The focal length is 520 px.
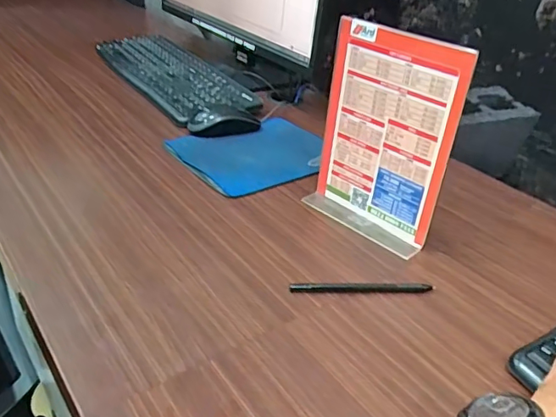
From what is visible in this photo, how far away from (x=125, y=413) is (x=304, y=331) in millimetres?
156

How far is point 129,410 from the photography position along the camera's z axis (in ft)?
1.165

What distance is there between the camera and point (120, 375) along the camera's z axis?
1.244 ft

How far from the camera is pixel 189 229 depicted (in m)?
0.558

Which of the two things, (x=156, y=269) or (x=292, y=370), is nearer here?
(x=292, y=370)

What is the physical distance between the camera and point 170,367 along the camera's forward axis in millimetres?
390

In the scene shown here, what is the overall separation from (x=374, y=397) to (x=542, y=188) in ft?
1.526

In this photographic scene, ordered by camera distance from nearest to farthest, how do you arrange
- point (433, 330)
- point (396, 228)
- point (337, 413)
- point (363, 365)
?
point (337, 413) → point (363, 365) → point (433, 330) → point (396, 228)

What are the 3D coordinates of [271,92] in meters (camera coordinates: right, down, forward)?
(-0.011, -0.209, 0.930)

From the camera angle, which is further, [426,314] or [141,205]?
[141,205]

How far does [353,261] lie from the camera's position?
1.749 feet

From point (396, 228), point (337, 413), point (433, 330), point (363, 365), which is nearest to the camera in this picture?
point (337, 413)

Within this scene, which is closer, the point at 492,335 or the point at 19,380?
the point at 492,335

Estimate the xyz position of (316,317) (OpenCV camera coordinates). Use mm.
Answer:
(34, 95, 450)

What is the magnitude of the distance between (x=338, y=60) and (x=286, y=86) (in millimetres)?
404

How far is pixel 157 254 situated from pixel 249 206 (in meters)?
0.137

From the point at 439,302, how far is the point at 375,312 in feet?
0.224

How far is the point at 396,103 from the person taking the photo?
524mm

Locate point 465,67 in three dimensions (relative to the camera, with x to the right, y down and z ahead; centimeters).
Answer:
(16.8, -12.6, 46.1)

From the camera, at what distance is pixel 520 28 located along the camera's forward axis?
0.674 meters

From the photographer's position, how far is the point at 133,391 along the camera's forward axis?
369 mm

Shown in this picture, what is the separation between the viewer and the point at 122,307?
43.6 cm

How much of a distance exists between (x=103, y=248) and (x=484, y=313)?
370 millimetres
